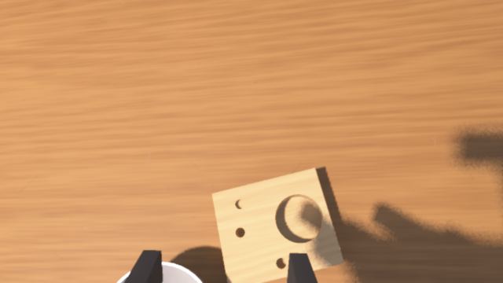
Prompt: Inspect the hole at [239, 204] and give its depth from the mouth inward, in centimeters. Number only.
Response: 0.4

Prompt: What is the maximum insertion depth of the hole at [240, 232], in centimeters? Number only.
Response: 1.4

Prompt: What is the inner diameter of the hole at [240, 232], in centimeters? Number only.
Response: 0.8

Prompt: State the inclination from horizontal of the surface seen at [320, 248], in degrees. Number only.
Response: 0

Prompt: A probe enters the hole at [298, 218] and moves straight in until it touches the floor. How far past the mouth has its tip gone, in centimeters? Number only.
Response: 1.5

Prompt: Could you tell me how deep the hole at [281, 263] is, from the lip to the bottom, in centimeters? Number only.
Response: 1.0

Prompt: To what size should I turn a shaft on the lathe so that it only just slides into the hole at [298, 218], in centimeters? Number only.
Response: 3.8

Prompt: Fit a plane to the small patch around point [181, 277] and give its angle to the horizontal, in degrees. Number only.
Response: 54

